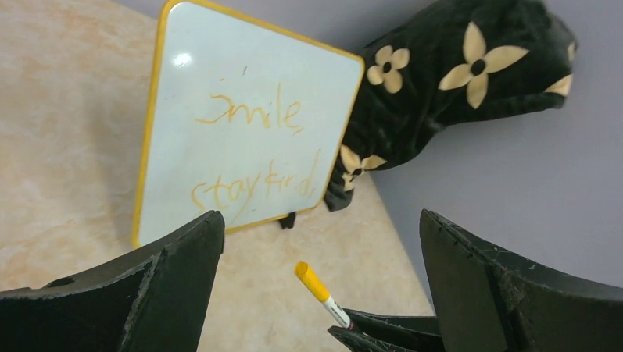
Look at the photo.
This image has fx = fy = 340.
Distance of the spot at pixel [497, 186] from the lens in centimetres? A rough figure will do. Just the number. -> 78
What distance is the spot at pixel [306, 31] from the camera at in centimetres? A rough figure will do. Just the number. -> 83
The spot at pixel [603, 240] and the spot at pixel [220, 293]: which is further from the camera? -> spot at pixel [603, 240]
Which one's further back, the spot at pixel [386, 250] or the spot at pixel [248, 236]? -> spot at pixel [386, 250]
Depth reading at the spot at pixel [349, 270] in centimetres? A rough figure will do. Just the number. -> 66
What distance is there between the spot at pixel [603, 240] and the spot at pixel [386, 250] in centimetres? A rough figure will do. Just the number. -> 43
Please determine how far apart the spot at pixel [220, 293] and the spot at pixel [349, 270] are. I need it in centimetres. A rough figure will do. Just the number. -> 29
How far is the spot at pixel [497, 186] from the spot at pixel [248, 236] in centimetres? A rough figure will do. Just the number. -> 59
